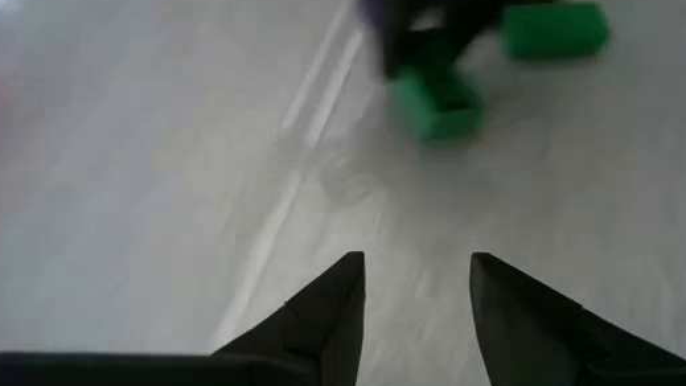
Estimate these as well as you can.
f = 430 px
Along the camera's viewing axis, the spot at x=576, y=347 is 5.9 centimeters out.
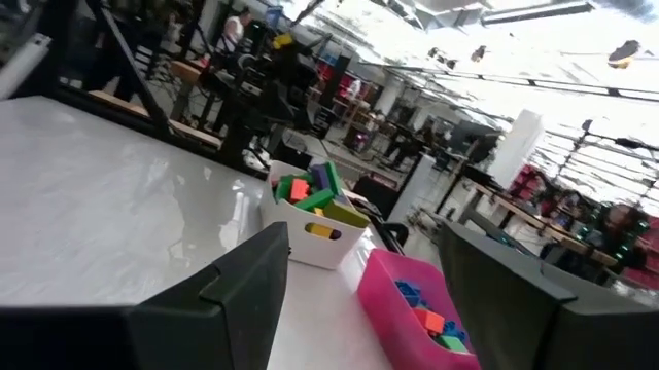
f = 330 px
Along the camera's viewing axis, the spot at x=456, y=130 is 422.6 centimeters out.
